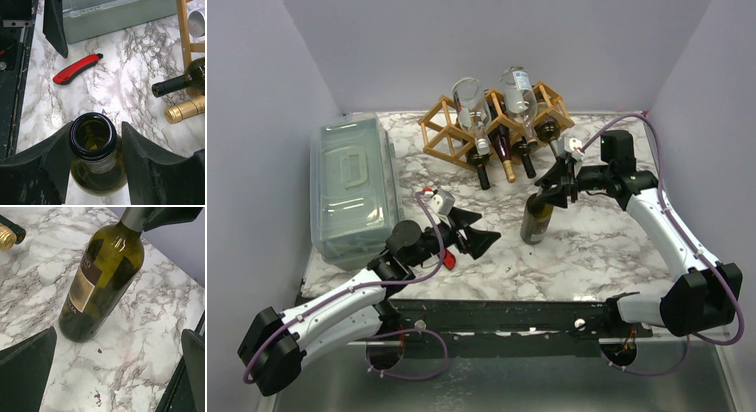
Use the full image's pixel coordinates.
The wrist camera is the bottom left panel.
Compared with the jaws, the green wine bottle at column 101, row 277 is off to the left.
